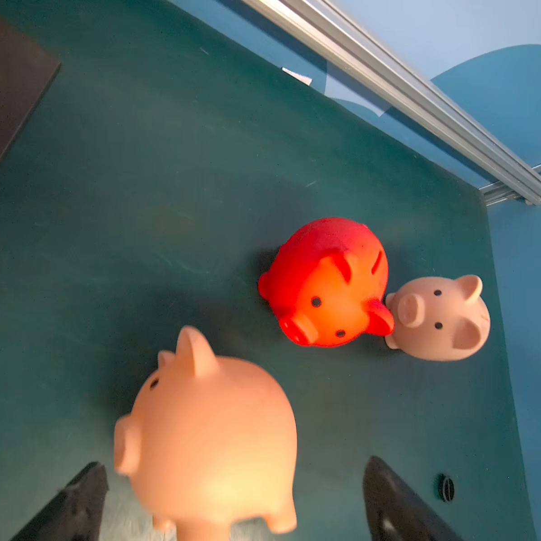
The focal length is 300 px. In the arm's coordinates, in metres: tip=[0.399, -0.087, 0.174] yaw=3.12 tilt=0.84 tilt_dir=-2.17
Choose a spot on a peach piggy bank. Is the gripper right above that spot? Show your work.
Peach piggy bank: pixel (207, 433)
Where the gripper would land: (146, 405)
Error right in the image ≈ 0.027 m
Error up in the image ≈ -0.011 m
Image right, in the arm's axes = (cos(yaw), sin(yaw)) = (cos(3.12), sin(3.12)) = (-1.000, 0.022)
Image up, in the arm's axes = (-sin(yaw), cos(yaw)) = (-0.022, -1.000)
Move = error right * image right + error up * image up = 0.027 * (-1.000, 0.022) + (-0.011) * (-0.022, -1.000) = (-0.027, 0.012) m
Goal = tip + move = (0.399, -0.087) + (-0.027, 0.012) = (0.372, -0.075) m
Length of the move = sqrt((-0.027)^2 + 0.012^2) = 0.030 m
Lined up (within 0.02 m)? 0.030 >= 0.02, so no
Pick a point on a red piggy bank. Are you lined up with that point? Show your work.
Red piggy bank: pixel (324, 280)
Where the gripper would land: (146, 405)
Error right in the image ≈ 0.131 m
Error up in the image ≈ 0.081 m
Image right, in the arm's axes = (cos(yaw), sin(yaw)) = (cos(3.12), sin(3.12)) = (-1.000, 0.022)
Image up, in the arm's axes = (-sin(yaw), cos(yaw)) = (-0.022, -1.000)
Move = error right * image right + error up * image up = 0.131 * (-1.000, 0.022) + 0.081 * (-0.022, -1.000) = (-0.133, -0.078) m
Goal = tip + move = (0.399, -0.087) + (-0.133, -0.078) = (0.266, -0.165) m
Length of the move = sqrt((-0.133)^2 + (-0.078)^2) = 0.154 m
Lined up (within 0.02 m)? 0.154 >= 0.02, so no
